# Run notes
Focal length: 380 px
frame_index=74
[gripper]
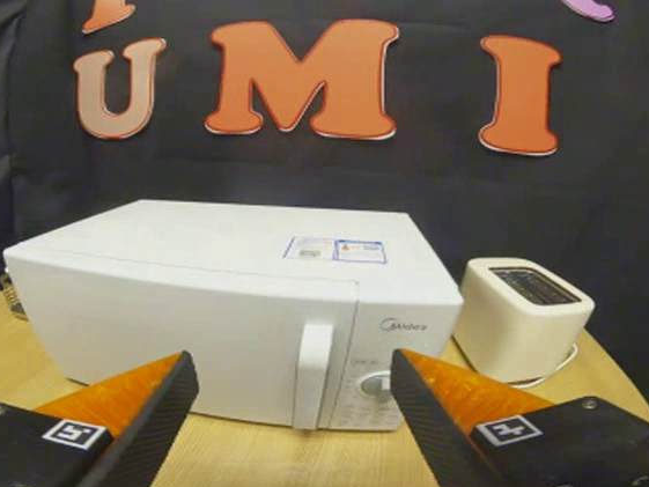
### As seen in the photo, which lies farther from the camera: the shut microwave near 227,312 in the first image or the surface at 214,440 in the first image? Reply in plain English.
Depth comparison of the shut microwave near 227,312 in the first image and the surface at 214,440 in the first image: the farther is the surface at 214,440 in the first image.

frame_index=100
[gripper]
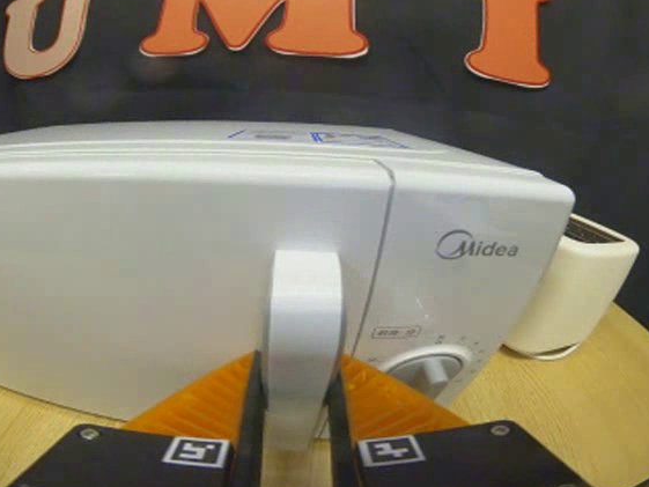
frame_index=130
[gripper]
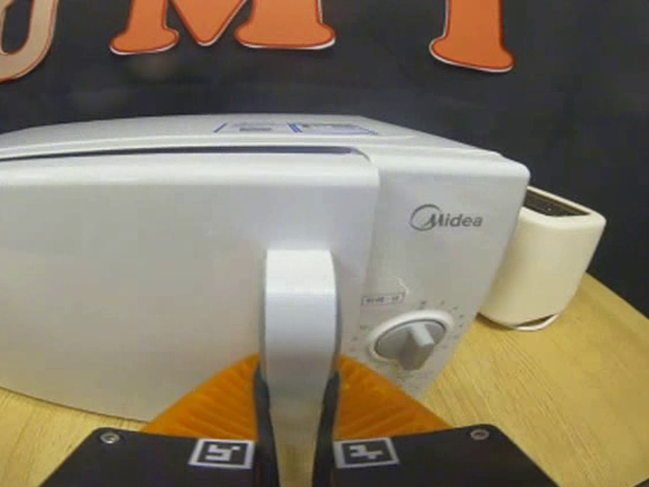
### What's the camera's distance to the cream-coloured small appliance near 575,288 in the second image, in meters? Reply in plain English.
The cream-coloured small appliance near 575,288 in the second image is at a depth of 0.306 metres.

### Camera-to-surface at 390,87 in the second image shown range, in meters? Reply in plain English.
As far as I can tell, the surface at 390,87 in the second image shown is 0.572 metres from the camera.

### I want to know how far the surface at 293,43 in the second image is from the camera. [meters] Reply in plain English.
The z-distance from the camera to the surface at 293,43 in the second image is 0.541 metres.

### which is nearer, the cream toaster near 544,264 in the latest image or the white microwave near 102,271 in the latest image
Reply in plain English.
The cream toaster near 544,264 in the latest image and the white microwave near 102,271 in the latest image differ in depth, and the closer of them is the white microwave.

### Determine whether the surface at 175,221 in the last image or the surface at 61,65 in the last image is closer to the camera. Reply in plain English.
Comparing how far the surface at 175,221 in the last image and the surface at 61,65 in the last image are from the camera, the nearer is the surface at 175,221 in the last image.

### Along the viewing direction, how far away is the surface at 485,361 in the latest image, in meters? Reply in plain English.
The surface at 485,361 in the latest image appears at a camera distance of 0.342 metres.

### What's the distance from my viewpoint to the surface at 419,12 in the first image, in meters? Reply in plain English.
The picture puts the surface at 419,12 in the first image at a depth of 0.613 metres.

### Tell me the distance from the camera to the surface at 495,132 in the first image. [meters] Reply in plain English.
Along the camera's viewing axis, the surface at 495,132 in the first image is 0.669 metres out.

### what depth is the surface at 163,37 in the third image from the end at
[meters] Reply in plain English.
The z-distance from the camera to the surface at 163,37 in the third image from the end is 0.706 metres.

